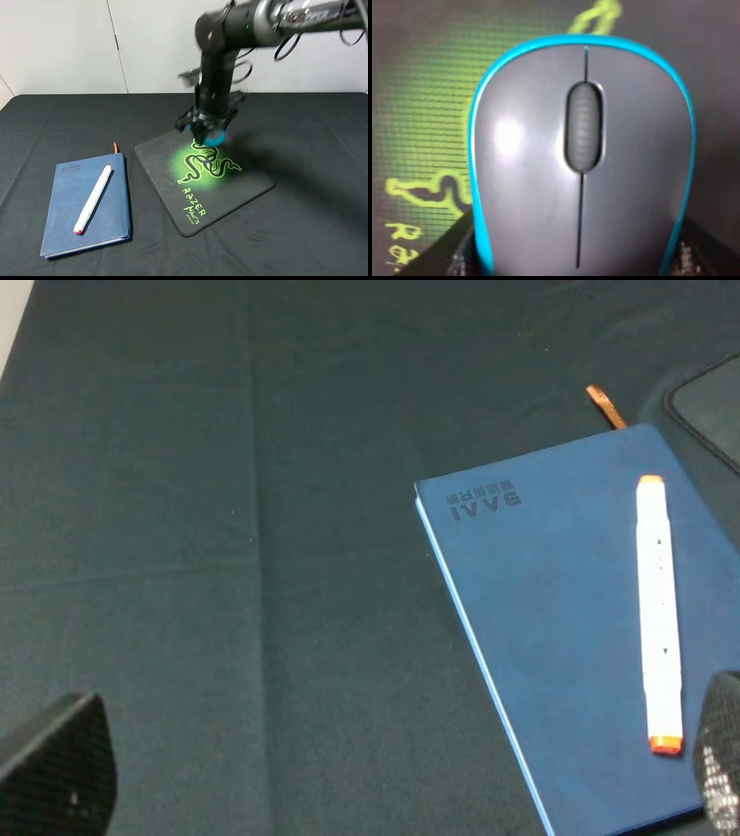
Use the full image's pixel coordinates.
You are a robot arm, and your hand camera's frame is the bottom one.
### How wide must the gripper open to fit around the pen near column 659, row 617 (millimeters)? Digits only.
19

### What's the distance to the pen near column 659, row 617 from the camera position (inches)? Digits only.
14.8

